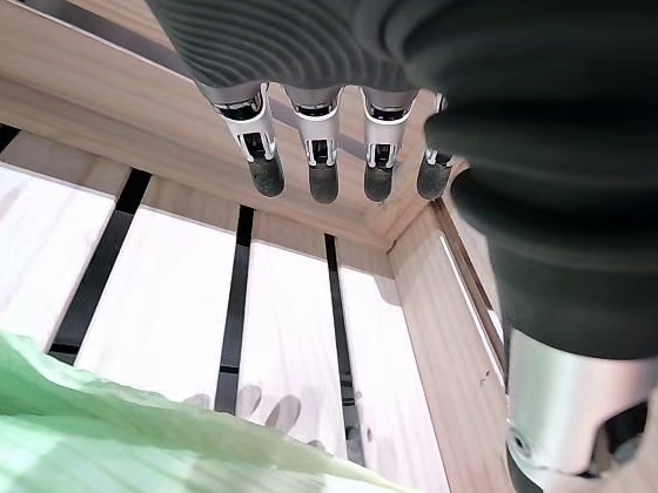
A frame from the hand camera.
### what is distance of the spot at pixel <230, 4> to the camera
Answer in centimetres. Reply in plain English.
The estimated depth of the spot at pixel <230, 4> from the camera is 7.1 centimetres.

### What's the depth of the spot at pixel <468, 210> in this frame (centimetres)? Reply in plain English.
The spot at pixel <468, 210> has a depth from the camera of 6.6 centimetres.

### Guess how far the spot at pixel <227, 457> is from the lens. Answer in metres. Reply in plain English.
The camera sees the spot at pixel <227, 457> at a depth of 0.147 metres.

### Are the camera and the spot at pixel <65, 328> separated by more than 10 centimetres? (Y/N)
Y

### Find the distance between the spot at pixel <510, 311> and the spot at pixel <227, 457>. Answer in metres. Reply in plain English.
Between the spot at pixel <510, 311> and the spot at pixel <227, 457>, the distance is 0.130 metres.

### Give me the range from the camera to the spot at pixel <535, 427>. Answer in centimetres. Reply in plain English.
From the lens, the spot at pixel <535, 427> is about 7.7 centimetres away.

